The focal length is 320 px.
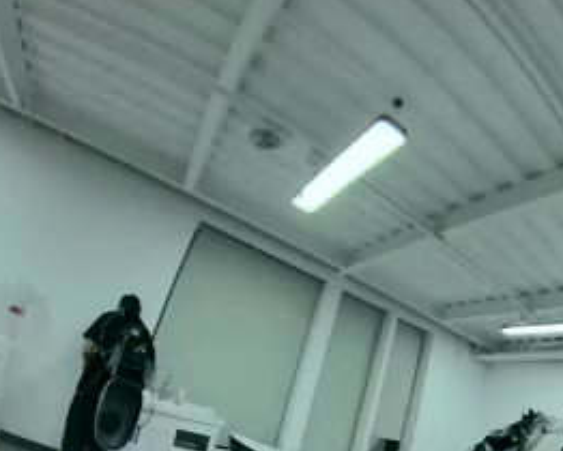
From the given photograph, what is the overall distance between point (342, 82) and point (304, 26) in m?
0.397

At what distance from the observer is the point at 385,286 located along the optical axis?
153.88 inches

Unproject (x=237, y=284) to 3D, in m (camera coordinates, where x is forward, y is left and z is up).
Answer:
(3.564, 0.485, -0.619)

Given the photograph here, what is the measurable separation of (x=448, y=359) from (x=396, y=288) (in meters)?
1.531

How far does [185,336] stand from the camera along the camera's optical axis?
3.184 meters

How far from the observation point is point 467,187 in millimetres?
2235

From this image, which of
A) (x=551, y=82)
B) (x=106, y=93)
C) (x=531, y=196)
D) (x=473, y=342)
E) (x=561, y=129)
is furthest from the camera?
(x=473, y=342)

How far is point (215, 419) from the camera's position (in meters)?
2.495

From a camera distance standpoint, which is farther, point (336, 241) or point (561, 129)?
point (336, 241)

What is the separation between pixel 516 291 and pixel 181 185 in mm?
3784

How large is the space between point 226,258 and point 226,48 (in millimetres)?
2121

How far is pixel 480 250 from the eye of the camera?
2.758m

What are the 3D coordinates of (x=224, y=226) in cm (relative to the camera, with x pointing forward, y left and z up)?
(367.4, 61.2, -0.4)

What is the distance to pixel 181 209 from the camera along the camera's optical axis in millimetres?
3550

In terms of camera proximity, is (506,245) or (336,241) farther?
(336,241)

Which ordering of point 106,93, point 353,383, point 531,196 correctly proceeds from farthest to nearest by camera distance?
point 353,383, point 106,93, point 531,196

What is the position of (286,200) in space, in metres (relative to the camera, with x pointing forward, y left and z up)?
(3.347, -0.050, 0.245)

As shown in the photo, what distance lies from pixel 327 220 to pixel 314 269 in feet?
2.482

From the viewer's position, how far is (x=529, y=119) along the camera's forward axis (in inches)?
61.47

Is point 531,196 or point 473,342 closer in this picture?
point 531,196

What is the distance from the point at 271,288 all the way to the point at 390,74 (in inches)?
100.98

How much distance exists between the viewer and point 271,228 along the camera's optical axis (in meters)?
3.548

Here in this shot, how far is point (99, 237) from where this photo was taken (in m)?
3.129
